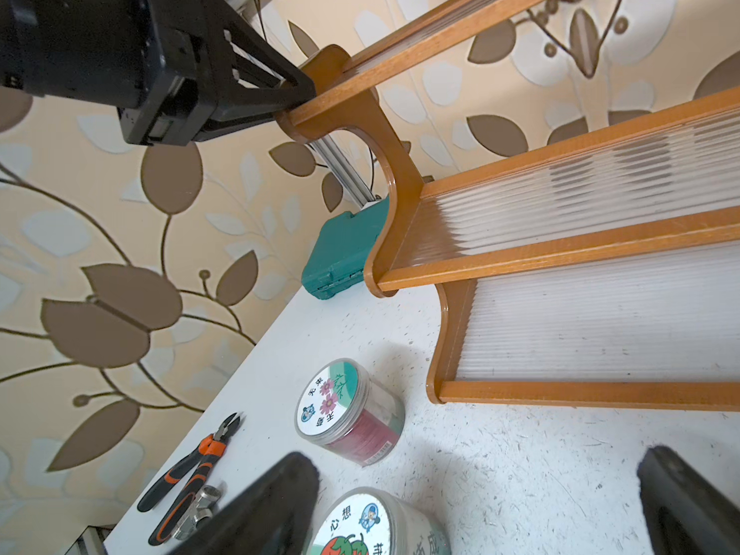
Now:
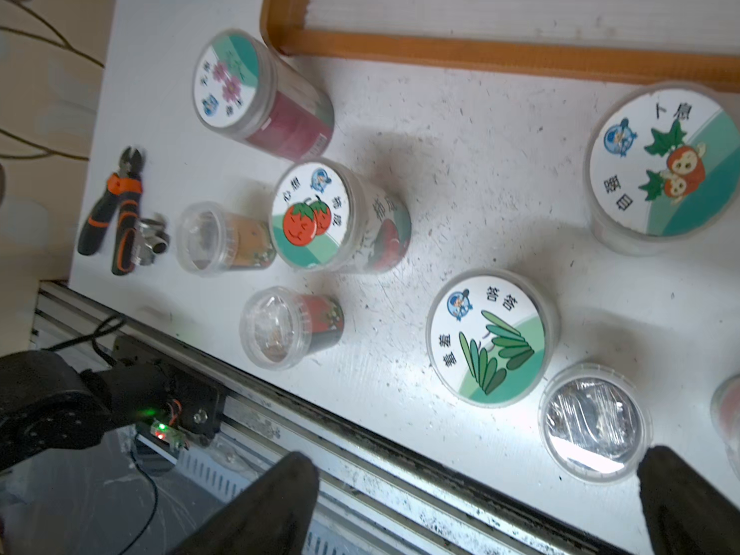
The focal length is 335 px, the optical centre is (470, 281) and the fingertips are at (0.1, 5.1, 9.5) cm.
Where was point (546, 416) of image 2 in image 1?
out of view
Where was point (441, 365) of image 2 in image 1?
out of view
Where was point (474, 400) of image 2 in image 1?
out of view
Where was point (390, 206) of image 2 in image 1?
[432, 549]
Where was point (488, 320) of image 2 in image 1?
out of view
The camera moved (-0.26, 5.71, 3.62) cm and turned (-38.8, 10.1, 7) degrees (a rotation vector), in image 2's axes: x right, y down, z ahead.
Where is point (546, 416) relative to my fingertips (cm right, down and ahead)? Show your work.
Match in image 1: out of view, so can't triangulate
Depth by eye ~ 21.8 cm
Right of the camera ~ 5.0 cm
Down from the camera ~ 8.2 cm
Offset = (right, down, depth) - fingertips = (5.0, 8.2, 21.8) - (0.1, 5.1, 9.5) = (4.9, 3.1, 12.3) cm
Is that point where the fingertips would close? no
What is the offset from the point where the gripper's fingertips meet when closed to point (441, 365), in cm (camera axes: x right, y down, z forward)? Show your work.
Match in image 1: out of view, so can't triangulate
Depth by eye ~ 22.0 cm
Right of the camera ~ -1.9 cm
Down from the camera ~ 5.2 cm
Offset = (right, down, depth) - fingertips = (-1.9, 5.2, 22.0) - (0.1, 5.1, 9.5) = (-2.0, 0.1, 12.5) cm
Is that point where the fingertips would close? no
